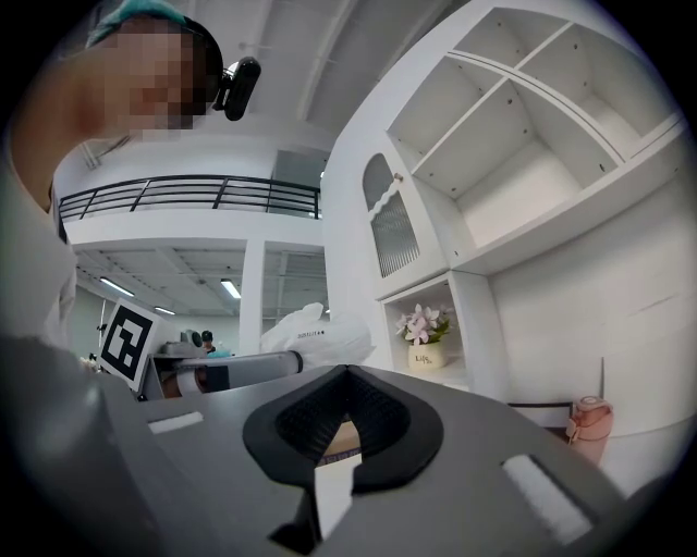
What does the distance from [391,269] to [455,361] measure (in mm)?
368

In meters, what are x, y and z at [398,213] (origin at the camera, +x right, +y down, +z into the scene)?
(0.155, -0.211, 0.490)

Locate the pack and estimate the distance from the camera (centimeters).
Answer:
[318, 332], 15.8 centimeters

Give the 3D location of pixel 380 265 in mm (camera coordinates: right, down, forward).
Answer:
(111, -50, 571)

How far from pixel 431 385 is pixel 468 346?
12.00 inches

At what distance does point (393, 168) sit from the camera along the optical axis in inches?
19.63

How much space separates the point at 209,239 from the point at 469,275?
2.470 meters

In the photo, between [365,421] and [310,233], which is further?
[310,233]

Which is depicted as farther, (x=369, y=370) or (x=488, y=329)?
(x=488, y=329)

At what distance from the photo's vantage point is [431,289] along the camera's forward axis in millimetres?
437

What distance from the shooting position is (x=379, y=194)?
57.9cm

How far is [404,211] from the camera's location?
1.522ft

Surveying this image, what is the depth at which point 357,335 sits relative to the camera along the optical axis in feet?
0.531

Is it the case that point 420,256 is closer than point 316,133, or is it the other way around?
point 420,256

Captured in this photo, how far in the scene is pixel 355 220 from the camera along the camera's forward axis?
4.166 ft

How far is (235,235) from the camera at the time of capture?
1.729 m

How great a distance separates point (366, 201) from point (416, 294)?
44.6 cm

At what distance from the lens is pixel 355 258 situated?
1255mm
